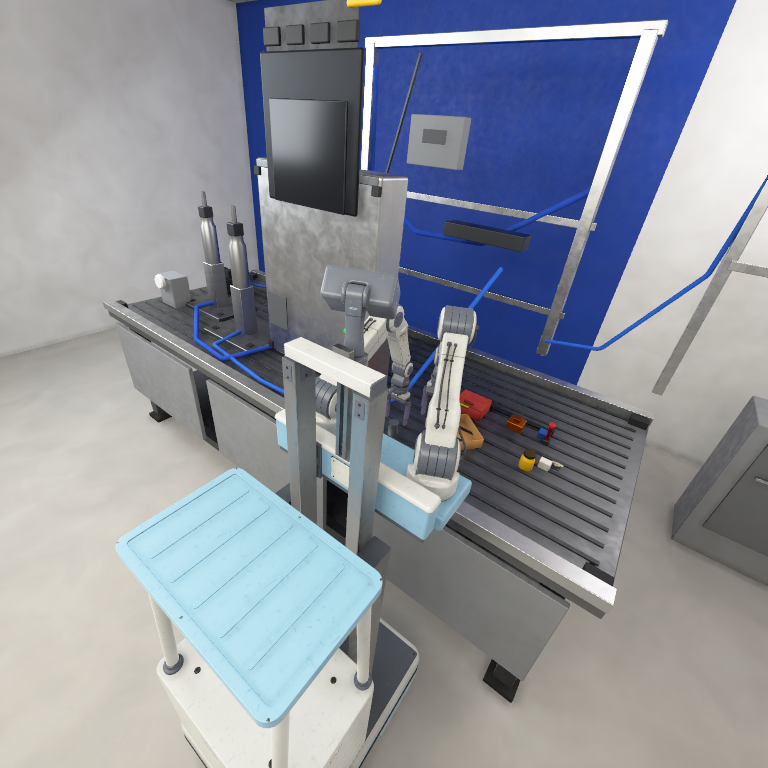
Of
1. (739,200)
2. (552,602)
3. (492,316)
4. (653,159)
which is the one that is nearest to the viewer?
(552,602)

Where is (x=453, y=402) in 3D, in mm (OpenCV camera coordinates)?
(166, 44, 919)

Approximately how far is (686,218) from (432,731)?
3146 mm

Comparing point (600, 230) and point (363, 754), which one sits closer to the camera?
point (363, 754)

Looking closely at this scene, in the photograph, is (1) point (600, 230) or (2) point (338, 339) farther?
(1) point (600, 230)

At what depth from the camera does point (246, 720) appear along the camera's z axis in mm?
991

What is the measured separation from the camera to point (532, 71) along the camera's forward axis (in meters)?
2.661

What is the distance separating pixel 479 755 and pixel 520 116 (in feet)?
12.004

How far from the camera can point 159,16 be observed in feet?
11.221

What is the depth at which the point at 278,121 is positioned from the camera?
1501 millimetres

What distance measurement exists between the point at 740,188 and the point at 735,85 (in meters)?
0.546

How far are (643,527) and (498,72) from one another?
3.269 metres

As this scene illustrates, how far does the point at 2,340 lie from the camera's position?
11.114ft

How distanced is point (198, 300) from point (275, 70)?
1602 mm

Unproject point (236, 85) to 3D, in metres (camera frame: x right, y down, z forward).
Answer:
(-1.590, -3.217, 4.151)

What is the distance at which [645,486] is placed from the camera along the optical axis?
2731mm

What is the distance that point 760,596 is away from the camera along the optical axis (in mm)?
2086

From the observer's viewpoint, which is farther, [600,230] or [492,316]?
[492,316]

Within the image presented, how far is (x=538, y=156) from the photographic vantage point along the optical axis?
283.3 cm

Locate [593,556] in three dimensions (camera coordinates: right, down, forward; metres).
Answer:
(0.665, 0.548, 1.223)

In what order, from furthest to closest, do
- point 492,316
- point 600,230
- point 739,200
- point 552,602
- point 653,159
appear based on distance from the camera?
point 492,316, point 600,230, point 653,159, point 739,200, point 552,602

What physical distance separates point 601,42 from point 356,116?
2.186m

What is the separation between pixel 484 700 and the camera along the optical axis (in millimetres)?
1585
